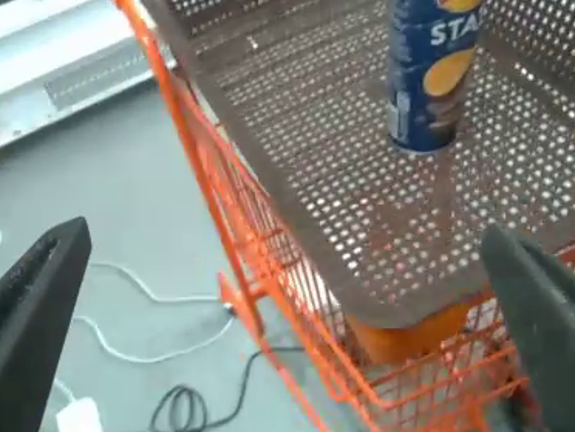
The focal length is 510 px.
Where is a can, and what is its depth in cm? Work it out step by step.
Location: (433, 62)
Edges: (388, 64), (468, 68)
Size in the image = √((468 - 388)² + (68 - 64)²) = 80 px
True size ≈ 6.0 cm
Depth = focal length · true size / size in the image = 510 · 6.0 / 80 = 38.2 cm
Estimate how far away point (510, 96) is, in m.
0.497
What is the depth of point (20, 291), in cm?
10.2
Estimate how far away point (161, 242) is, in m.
1.371
